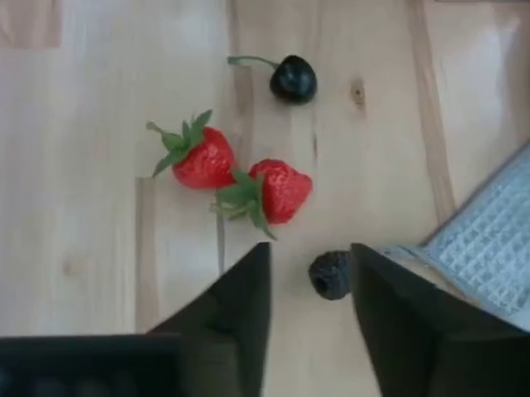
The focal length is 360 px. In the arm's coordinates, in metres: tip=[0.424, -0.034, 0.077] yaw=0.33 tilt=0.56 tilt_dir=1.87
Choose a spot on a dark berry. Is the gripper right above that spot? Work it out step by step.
Dark berry: pixel (330, 274)
Spot straight below the gripper: (302, 264)
Error right in the image ≈ 0.012 m
Error up in the image ≈ -0.005 m
Image right, in the arm's axes = (cos(yaw), sin(yaw)) = (cos(0.33), sin(0.33)) = (0.946, 0.324)
Image up, in the arm's axes = (-sin(yaw), cos(yaw)) = (-0.324, 0.946)
Move = error right · image right + error up · image up = 0.012 · (0.946, 0.324) + (-0.005) · (-0.324, 0.946) = (0.013, -0.001) m
Target = tip + move = (0.424, -0.034) + (0.013, -0.001) = (0.437, -0.035) m
Length of the move = √(0.013² + (-0.001)²) = 0.013 m
Lined up (within 0.02 m)? 0.013 < 0.02, so yes
